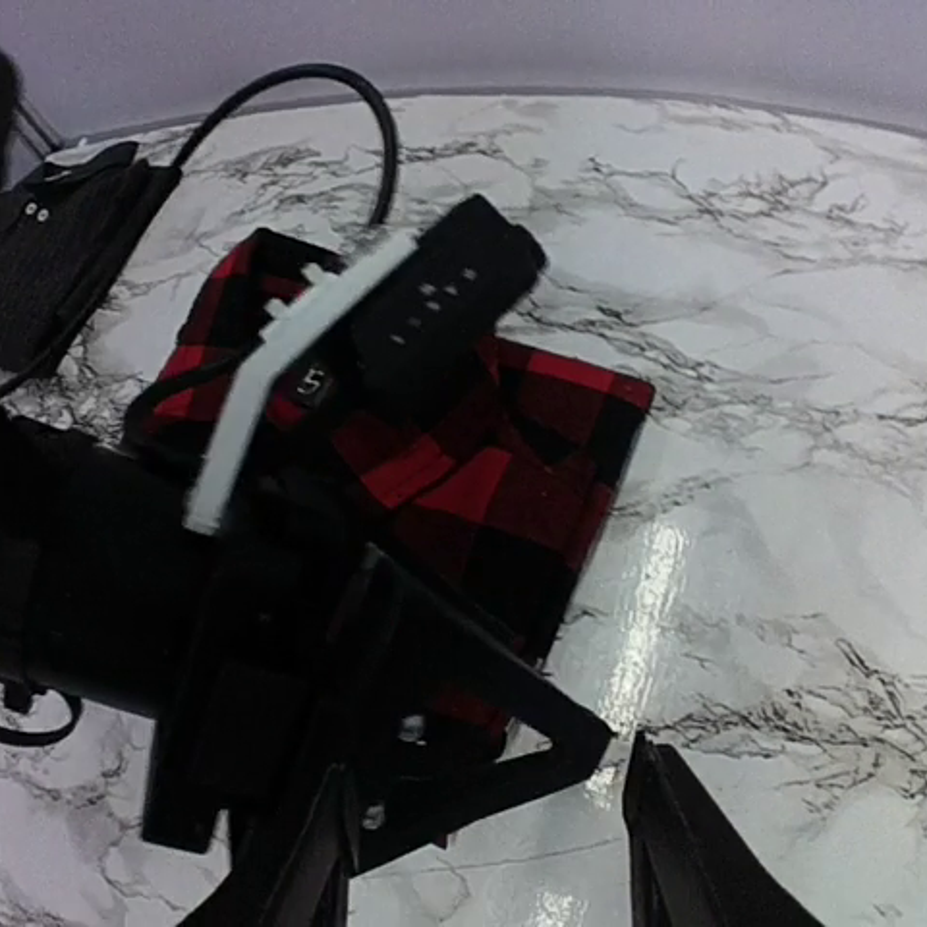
- lateral correction for the plaid shirt at x=489, y=481 (mm; positive means right): 9
- the plaid shirt at x=489, y=481 depth along approach from the gripper tips (mm): 180
